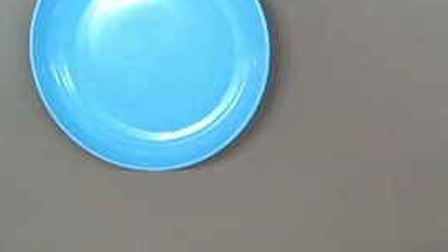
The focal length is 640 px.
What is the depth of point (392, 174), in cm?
56.3
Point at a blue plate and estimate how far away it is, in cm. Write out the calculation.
Pixel: (149, 48)
Edges: (30, 49), (271, 49)
Size in the image = 271 - 30 = 241 px
Actual size ~ 20.2 cm
Distance = focal length * actual size / size in the image = 640 * 20.2 / 241 = 53.6 cm
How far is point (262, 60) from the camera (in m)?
0.53
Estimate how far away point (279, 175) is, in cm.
56.6
